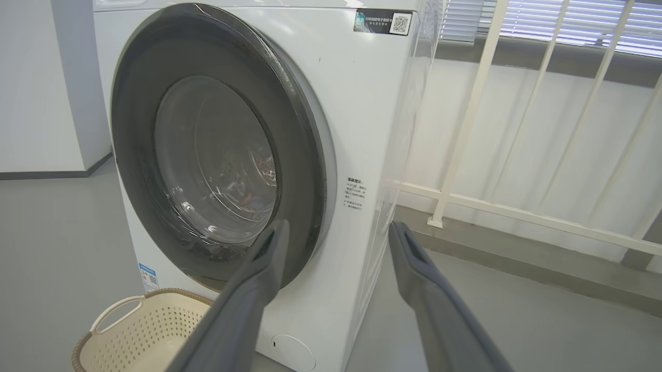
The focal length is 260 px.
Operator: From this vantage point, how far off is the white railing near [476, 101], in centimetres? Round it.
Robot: around 90 cm
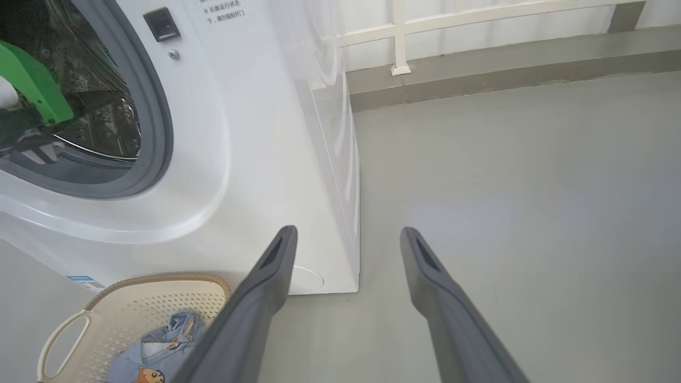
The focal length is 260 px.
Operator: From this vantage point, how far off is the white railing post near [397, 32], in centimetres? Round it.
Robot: around 84 cm
